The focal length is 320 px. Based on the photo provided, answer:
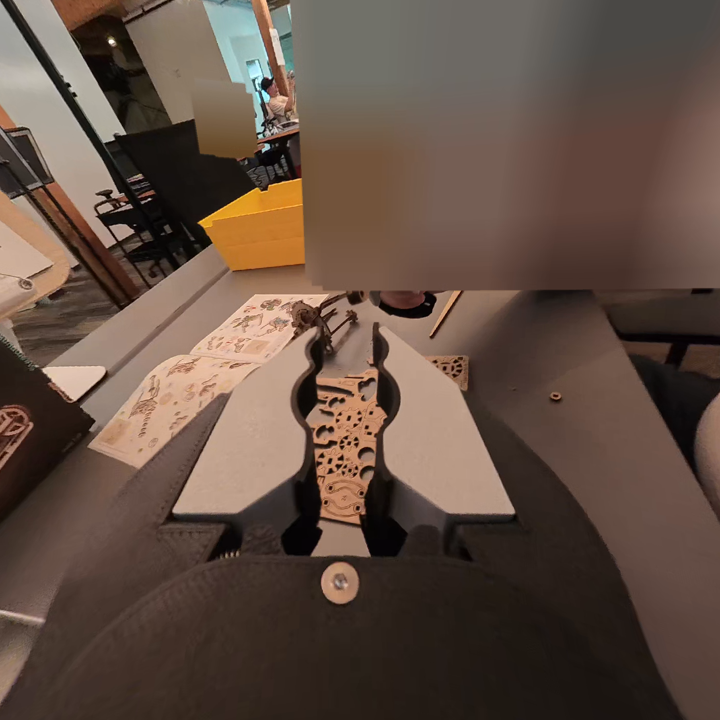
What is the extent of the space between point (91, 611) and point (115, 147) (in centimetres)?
342.0

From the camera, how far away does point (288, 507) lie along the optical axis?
7.1 cm

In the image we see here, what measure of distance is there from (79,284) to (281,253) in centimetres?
425.3

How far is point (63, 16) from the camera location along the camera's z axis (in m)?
4.595

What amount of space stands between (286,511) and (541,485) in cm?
5.5

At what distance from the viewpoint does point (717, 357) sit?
108.3 cm

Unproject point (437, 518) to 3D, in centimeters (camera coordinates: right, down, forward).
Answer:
(1.5, 3.1, 6.5)

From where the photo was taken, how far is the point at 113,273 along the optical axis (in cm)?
250.1

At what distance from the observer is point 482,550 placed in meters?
0.059

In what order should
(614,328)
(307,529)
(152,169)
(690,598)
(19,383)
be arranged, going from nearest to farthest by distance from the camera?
(690,598)
(307,529)
(19,383)
(614,328)
(152,169)

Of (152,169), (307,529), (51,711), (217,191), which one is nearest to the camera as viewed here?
(51,711)

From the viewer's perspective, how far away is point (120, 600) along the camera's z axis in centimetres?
5.1

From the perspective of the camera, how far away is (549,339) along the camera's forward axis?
1.009ft

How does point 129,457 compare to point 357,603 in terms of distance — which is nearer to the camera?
point 357,603

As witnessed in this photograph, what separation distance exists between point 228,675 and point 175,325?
1.831 ft

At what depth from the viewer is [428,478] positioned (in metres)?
0.071

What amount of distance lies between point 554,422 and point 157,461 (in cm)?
25.4

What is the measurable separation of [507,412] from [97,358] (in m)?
0.568

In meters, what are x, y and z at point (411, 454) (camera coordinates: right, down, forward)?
(0.012, 0.022, 0.076)

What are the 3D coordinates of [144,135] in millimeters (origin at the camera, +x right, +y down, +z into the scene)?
(-616, -639, 898)

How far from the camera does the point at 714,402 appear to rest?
0.308m

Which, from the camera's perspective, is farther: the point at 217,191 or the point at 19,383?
the point at 217,191

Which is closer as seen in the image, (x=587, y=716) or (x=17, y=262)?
(x=587, y=716)
